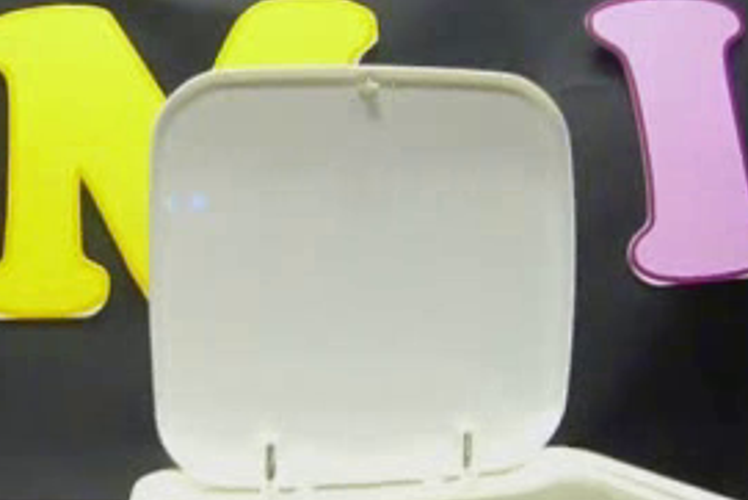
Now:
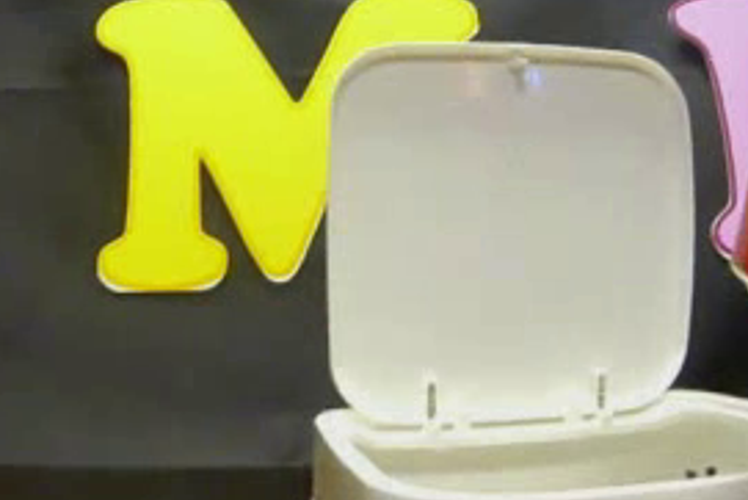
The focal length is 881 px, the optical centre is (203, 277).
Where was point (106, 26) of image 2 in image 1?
out of view
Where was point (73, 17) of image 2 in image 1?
out of view
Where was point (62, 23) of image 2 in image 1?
out of view
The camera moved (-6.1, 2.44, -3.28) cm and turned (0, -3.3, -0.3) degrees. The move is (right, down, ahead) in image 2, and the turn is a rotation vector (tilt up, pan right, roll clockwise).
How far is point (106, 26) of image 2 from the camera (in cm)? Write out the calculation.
Same point in image 1: out of view, so can't triangulate
Estimated depth ≈ 82.5 cm
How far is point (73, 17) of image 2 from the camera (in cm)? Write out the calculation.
Same point in image 1: out of view, so can't triangulate
Estimated depth ≈ 83.2 cm
